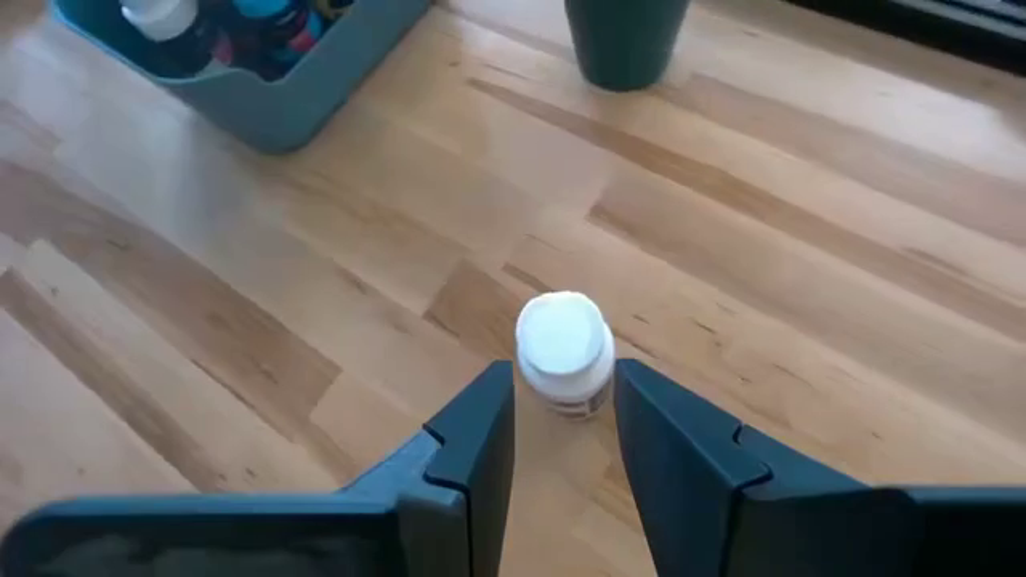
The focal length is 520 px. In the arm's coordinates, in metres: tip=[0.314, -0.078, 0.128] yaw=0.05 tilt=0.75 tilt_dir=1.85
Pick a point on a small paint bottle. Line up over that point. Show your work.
Small paint bottle: pixel (563, 356)
Going straight down, the gripper lands at: (610, 436)
Gap right in the image ~ -0.008 m
Gap up in the image ~ 0.015 m
Image right, in the arm's axes = (cos(yaw), sin(yaw)) = (cos(0.05), sin(0.05)) = (0.999, 0.050)
Image up, in the arm's axes = (-sin(yaw), cos(yaw)) = (-0.050, 0.999)
Move = gap right * image right + gap up * image up = -0.008 * (0.999, 0.050) + 0.015 * (-0.050, 0.999) = (-0.009, 0.015) m
Target = tip + move = (0.314, -0.078) + (-0.009, 0.015) = (0.305, -0.063) m
Distance to move = sqrt((-0.009)**2 + 0.015**2) = 0.017 m
Already lined up (within 0.02 m)? 0.017 < 0.02, so yes
